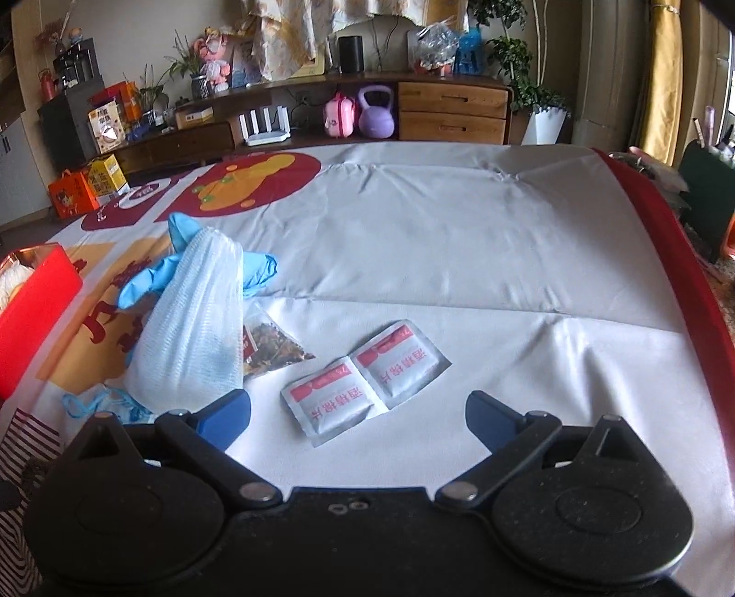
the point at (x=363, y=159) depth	47.5 cm
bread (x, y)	No bread in view
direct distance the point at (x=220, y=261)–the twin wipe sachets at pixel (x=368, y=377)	11.8 cm
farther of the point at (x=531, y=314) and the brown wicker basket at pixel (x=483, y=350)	Not in frame
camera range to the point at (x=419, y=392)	20.5 cm
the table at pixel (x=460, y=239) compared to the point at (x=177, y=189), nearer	The table at pixel (x=460, y=239)
